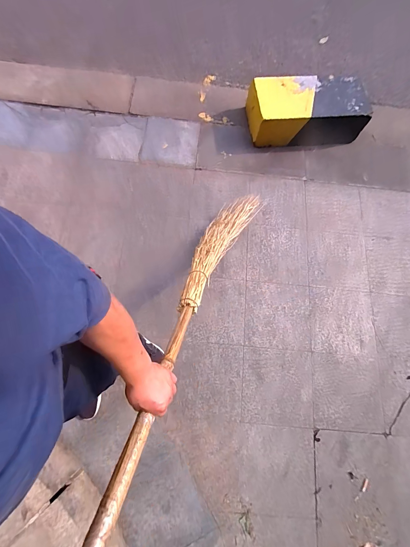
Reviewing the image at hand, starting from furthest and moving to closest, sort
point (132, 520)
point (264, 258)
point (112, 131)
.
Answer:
1. point (112, 131)
2. point (264, 258)
3. point (132, 520)

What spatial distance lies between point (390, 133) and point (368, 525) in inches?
77.18

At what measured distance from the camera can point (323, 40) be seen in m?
1.779

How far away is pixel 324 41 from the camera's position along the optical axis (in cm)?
177.3

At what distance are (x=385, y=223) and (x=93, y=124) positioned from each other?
1678 mm

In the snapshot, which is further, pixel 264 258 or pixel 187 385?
pixel 264 258

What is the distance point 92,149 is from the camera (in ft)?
4.965

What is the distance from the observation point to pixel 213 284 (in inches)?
48.33

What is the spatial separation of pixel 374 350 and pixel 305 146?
1.126 m

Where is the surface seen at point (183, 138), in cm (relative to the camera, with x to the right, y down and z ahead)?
(-11.8, -75.0, 147.9)

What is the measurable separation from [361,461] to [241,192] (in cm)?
128.9

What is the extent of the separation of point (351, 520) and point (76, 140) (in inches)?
84.83

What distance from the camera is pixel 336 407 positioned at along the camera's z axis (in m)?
1.111

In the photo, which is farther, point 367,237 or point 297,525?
point 367,237

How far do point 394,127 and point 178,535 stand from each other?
231.4cm

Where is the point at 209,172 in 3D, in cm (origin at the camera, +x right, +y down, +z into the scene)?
(2.6, -54.8, 144.2)

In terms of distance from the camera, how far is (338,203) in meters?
1.426

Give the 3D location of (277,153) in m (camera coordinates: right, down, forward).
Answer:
(0.410, -0.677, 1.503)

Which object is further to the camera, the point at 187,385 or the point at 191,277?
the point at 187,385

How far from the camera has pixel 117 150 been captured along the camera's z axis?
4.566ft

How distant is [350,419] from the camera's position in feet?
3.605

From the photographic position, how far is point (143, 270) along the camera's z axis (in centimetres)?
127.7

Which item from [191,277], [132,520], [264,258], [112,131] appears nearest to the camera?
[191,277]
